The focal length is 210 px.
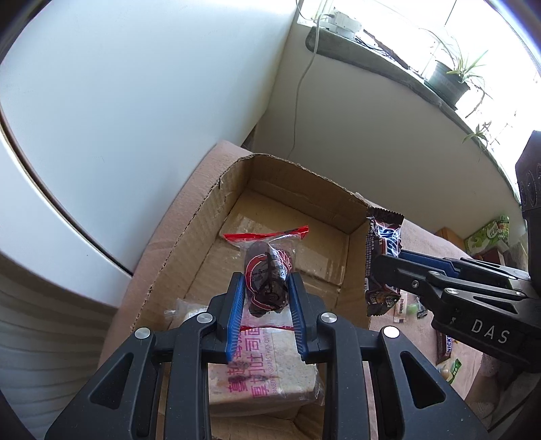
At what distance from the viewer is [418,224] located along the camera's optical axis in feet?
2.563

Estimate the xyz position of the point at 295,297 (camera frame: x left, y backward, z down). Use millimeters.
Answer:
(-14, -95, 35)

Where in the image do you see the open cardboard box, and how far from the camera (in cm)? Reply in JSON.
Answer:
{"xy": [210, 216], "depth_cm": 19.3}

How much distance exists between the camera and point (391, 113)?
473mm

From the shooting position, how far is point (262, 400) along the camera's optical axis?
10.9cm

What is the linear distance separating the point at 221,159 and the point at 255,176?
0.076 m

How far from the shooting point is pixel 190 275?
184mm

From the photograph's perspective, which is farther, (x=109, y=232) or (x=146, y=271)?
(x=146, y=271)

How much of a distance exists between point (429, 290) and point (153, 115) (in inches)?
8.90

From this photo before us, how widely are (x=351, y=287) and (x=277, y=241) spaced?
0.129 m

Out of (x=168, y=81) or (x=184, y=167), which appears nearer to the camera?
(x=168, y=81)

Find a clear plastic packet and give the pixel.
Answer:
[268,270]

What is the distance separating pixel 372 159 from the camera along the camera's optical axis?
24.58 inches

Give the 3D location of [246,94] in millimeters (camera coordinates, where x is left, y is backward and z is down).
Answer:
(40, -352, -256)

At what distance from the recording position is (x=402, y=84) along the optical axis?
39.0cm

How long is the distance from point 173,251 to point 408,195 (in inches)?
33.23

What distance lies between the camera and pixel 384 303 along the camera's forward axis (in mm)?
126

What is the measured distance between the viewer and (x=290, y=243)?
0.416 ft

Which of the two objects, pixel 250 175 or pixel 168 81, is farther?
pixel 250 175
